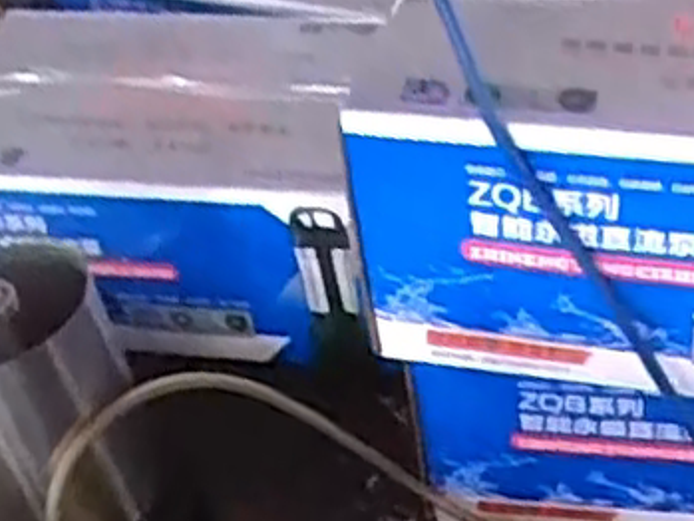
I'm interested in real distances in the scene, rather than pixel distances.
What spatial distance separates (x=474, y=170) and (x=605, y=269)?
8.5 centimetres

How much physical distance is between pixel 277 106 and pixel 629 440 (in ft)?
1.171

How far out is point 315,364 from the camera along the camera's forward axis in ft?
3.086

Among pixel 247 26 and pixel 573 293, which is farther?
pixel 247 26

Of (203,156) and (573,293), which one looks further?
(203,156)

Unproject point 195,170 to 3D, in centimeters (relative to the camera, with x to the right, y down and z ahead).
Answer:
(-10.6, -6.4, 88.0)

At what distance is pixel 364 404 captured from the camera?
93.5 centimetres

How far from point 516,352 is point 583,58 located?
0.166 metres

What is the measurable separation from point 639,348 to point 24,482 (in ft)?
1.249

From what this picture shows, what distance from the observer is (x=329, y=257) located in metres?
0.872

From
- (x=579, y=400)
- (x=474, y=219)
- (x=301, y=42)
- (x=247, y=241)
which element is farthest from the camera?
(x=301, y=42)

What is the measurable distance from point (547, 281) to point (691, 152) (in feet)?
0.368

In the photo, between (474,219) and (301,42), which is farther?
(301,42)

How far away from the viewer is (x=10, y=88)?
981 mm

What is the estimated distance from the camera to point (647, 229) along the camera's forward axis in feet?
1.893

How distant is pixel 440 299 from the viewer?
65.5cm

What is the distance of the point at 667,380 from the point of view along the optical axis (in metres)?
0.642

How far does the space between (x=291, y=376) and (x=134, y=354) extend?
0.125 meters

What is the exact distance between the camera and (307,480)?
0.895 metres

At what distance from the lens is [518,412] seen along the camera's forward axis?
0.728 metres

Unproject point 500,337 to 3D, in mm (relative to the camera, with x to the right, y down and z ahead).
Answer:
(83, 41, 655)

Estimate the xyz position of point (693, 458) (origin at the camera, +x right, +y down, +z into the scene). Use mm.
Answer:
(210, 120, 724)

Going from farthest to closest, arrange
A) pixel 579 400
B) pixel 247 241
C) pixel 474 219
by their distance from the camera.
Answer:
pixel 247 241
pixel 579 400
pixel 474 219
